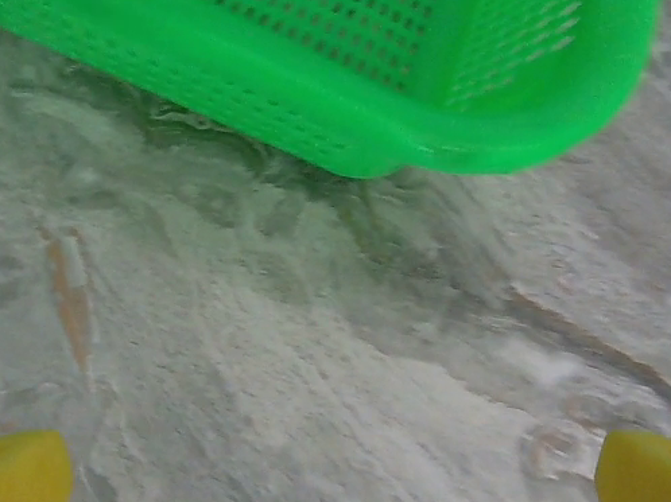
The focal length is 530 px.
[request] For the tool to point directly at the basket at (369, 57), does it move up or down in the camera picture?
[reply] Up
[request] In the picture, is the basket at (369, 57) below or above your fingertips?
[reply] Above
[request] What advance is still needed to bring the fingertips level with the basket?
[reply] 0.184 metres
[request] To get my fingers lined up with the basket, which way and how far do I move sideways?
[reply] Right by 0.017 metres
